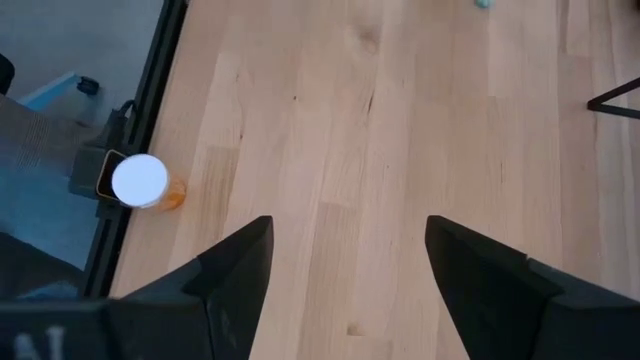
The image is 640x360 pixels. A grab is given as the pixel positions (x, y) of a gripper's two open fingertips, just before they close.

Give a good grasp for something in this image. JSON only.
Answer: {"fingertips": [[135, 220], [172, 155]]}

